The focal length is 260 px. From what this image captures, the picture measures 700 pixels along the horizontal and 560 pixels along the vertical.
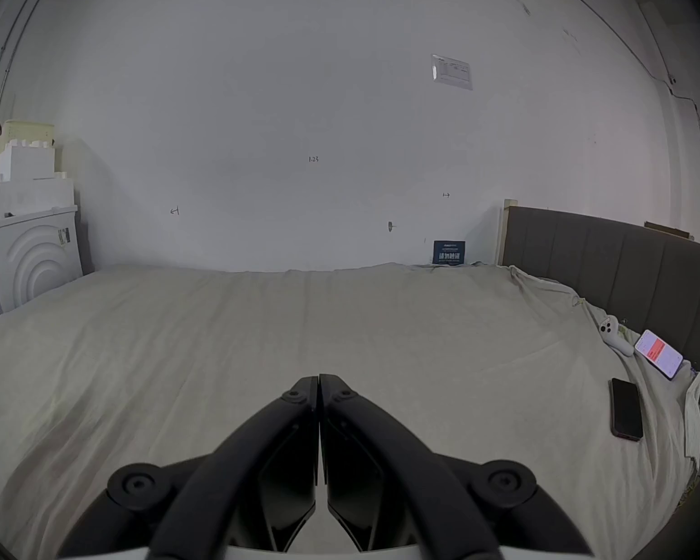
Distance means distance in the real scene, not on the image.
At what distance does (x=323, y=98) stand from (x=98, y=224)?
1.31m

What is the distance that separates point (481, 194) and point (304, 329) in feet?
3.55

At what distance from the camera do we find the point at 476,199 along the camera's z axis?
113.3 centimetres

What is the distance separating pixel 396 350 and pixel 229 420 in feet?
1.07

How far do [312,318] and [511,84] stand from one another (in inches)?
61.79

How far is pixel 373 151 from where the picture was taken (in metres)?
1.01

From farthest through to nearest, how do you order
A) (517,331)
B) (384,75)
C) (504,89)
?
(504,89) > (384,75) > (517,331)

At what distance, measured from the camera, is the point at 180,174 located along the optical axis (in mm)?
902

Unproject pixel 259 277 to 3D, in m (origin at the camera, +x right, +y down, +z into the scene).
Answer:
(-0.333, -0.007, 0.912)

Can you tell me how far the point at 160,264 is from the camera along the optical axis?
100.1 centimetres

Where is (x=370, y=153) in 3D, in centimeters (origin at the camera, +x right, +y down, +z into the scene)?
(9.6, -53.2, 100.7)

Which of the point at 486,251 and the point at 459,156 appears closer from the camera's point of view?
the point at 459,156

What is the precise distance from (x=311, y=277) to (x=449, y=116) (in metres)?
0.97

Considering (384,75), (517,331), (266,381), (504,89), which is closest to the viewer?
(266,381)

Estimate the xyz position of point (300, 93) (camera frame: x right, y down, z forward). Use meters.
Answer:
(-0.190, -0.782, 0.881)

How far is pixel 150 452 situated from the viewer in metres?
0.21

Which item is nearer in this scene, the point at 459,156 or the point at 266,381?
the point at 266,381

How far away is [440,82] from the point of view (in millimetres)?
938

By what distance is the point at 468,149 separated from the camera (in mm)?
1056

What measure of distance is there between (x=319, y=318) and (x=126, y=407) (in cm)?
45.2

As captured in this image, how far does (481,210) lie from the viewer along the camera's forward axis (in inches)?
45.42

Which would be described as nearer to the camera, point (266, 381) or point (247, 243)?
point (266, 381)

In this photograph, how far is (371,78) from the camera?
90.1cm
